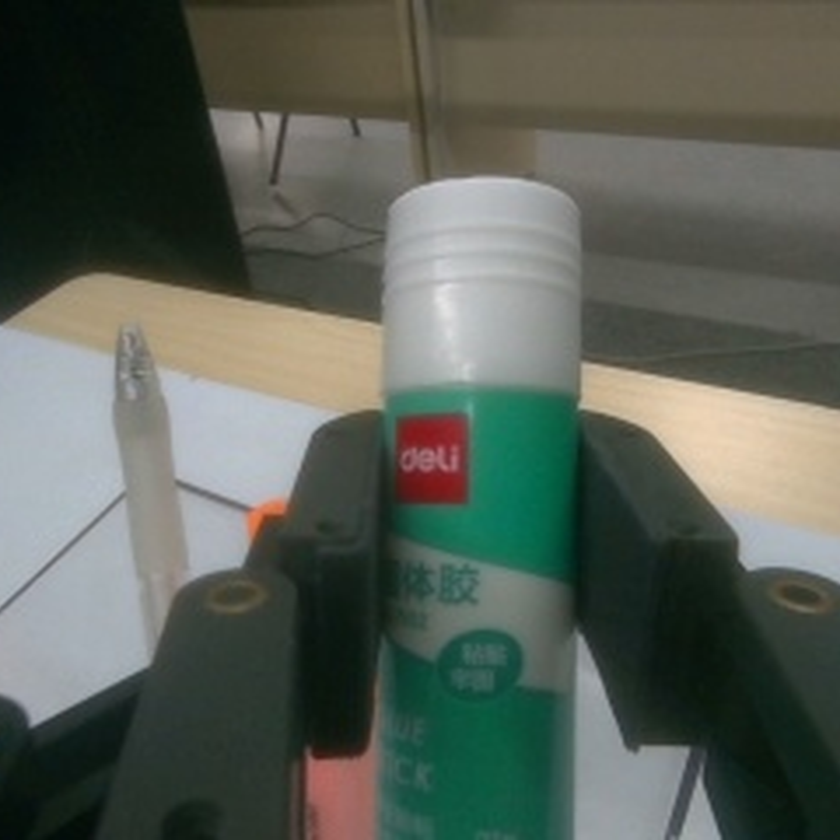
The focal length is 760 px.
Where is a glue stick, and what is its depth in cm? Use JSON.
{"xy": [484, 232], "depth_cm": 8.8}
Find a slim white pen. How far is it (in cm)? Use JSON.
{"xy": [145, 428], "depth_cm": 16.2}
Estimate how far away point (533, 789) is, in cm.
7.9
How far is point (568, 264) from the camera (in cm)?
9.2
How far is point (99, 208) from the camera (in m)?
1.096
